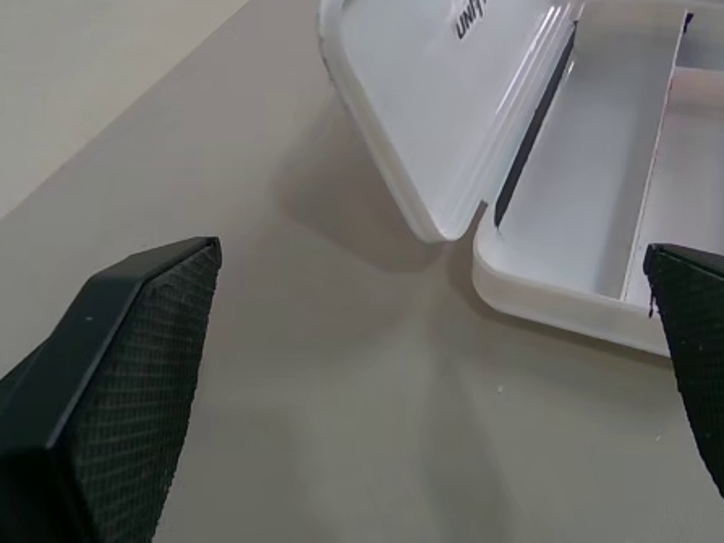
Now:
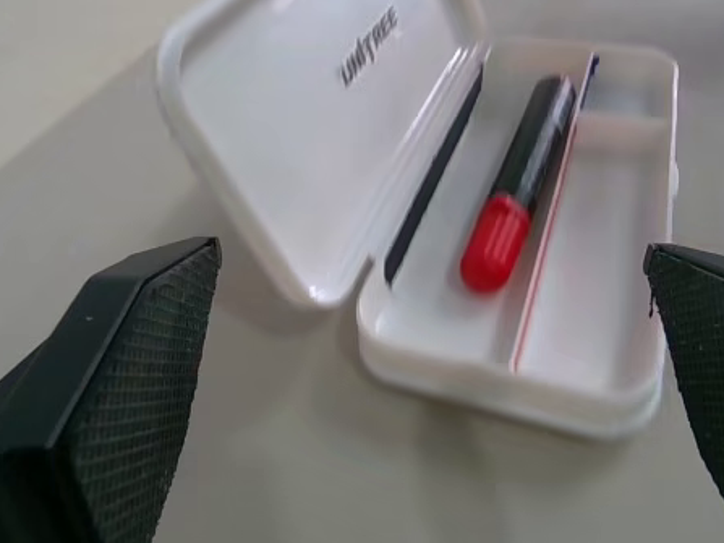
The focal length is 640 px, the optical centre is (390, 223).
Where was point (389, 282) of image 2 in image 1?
[497, 223]
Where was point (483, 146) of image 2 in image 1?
[577, 100]
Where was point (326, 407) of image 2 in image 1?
[442, 332]
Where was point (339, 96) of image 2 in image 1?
[453, 50]
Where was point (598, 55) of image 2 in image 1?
[692, 12]
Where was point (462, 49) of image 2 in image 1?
[555, 7]
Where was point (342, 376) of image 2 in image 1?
[455, 306]
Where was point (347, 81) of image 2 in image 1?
[460, 36]
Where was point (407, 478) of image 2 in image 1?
[520, 394]
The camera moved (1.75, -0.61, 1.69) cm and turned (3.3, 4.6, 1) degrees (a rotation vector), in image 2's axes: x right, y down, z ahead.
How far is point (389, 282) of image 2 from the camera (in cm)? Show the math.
Same point in image 1: (497, 223)
Lens distortion: small
Without the rotation = (497, 223) rotated by (-3.3, -4.6, -1) degrees = (445, 258)
Shift in x = 445 − 389 = 56 px
Pixels from centre = 445 − 390 = 55 px
Depth = (focal length × move right − pixels from centre × move ahead) ÷ shift = (640 × 1.75 − 55 × 1.69) ÷ 56 = (1120 − 92.95) ÷ 56 = 1027.05 ÷ 56 = 18.3 cm
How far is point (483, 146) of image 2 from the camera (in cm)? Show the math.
Same point in image 1: (577, 100)
Lens distortion: small
Without the rotation = (577, 100) rotated by (-3.3, -4.6, -1) degrees = (519, 137)
Shift in x = 519 − 483 = 36 px
Pixels from centre = 519 − 390 = 129 px
Depth = (focal length × move right − pixels from centre × move ahead) ÷ shift = (640 × 1.75 − 129 × 1.69) ÷ 36 = (1120 − 218.01) ÷ 36 = 901.99 ÷ 36 = 25.1 cm
